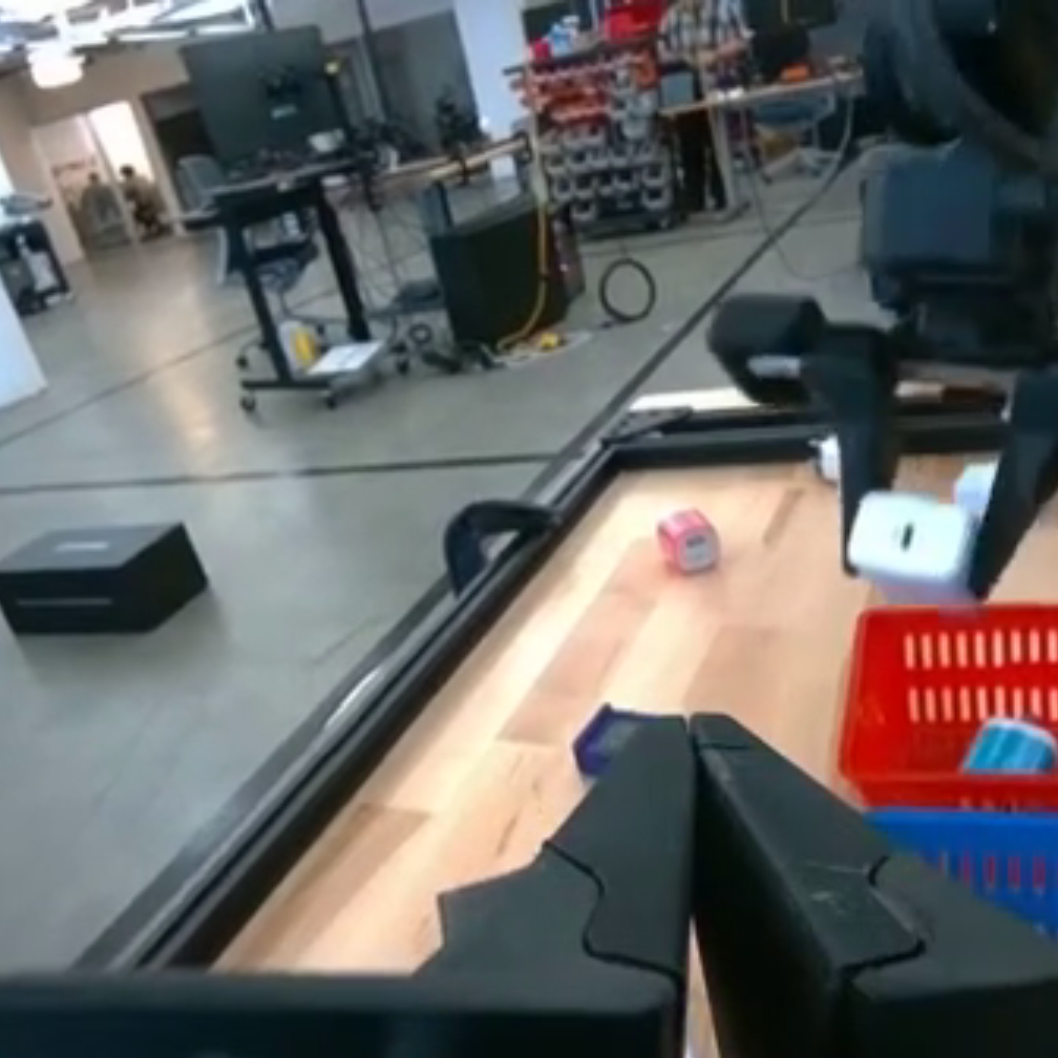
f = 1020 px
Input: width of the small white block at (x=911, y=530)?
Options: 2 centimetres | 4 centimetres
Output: 4 centimetres
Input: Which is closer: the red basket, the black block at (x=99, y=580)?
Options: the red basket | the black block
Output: the red basket
